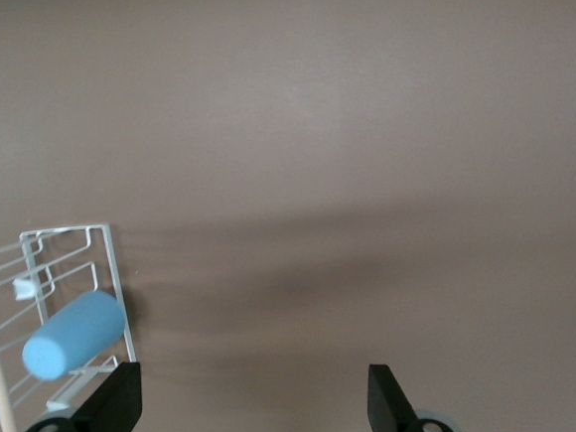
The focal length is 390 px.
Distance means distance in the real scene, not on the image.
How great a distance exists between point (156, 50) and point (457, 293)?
0.52m

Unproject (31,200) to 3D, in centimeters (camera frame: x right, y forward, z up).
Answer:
(-37.5, 55.2, 2.3)

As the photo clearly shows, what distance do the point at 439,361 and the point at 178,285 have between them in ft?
1.30

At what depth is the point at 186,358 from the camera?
1.911 feet

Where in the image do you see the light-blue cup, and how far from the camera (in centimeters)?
(74, 335), 46.1 centimeters

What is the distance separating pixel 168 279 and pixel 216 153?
19.9 cm

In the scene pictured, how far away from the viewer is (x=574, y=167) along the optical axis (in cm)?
49.6

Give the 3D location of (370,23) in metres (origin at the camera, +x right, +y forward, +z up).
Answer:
(0.102, 0.480, 0.238)

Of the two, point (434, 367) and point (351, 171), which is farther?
point (434, 367)

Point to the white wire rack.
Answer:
[69, 243]

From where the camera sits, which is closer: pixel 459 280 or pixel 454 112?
pixel 454 112

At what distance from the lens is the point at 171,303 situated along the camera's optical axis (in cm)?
56.8

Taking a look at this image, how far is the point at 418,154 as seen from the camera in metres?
0.51

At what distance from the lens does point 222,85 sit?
0.51 meters

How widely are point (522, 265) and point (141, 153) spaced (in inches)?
21.39

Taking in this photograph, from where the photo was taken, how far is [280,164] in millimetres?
519

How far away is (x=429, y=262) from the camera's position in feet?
1.74

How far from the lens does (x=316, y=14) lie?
48.3 centimetres
